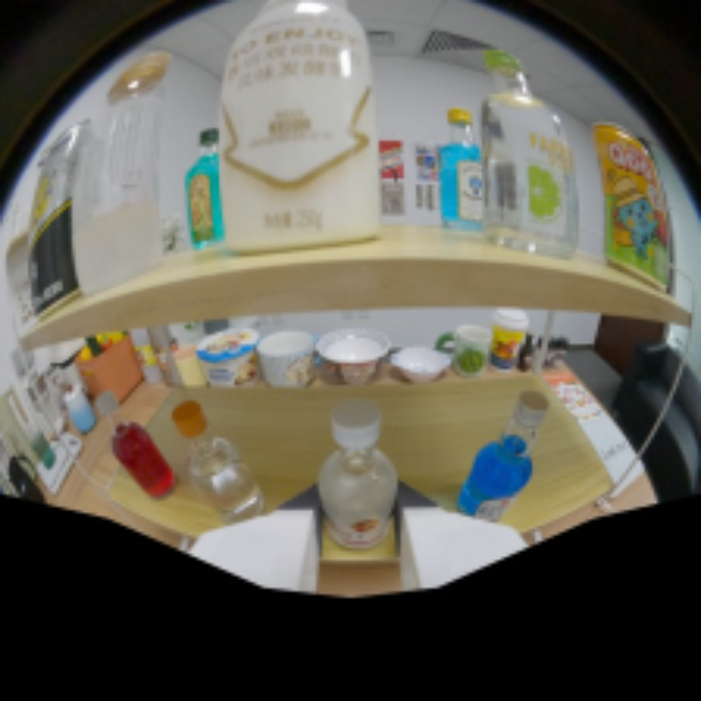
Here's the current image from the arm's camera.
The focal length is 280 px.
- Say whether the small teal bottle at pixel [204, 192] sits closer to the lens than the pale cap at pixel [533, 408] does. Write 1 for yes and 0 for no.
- 0
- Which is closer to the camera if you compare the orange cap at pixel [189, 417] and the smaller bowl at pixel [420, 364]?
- the orange cap
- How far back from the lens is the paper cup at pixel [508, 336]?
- about 52.7cm
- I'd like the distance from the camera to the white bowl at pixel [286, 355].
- about 50.6cm
